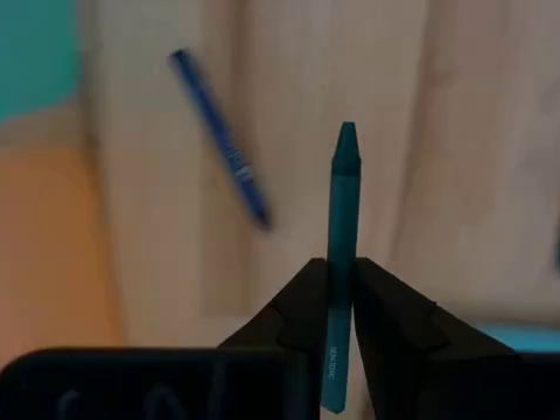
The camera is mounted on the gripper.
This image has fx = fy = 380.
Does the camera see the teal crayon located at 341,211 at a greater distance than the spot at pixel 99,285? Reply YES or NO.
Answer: NO.
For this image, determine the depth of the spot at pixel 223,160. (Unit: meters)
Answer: 0.17 m.
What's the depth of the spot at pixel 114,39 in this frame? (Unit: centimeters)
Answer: 16 cm.
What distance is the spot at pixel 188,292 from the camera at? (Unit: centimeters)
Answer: 20 cm.
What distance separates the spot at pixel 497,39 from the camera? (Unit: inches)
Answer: 6 in.
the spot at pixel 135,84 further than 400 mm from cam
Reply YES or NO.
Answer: NO.
